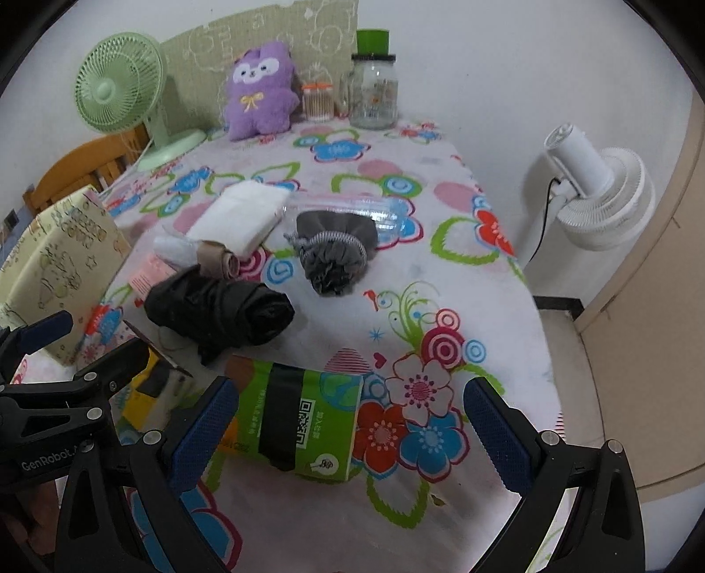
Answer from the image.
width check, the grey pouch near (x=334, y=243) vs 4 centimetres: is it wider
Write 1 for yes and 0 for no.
1
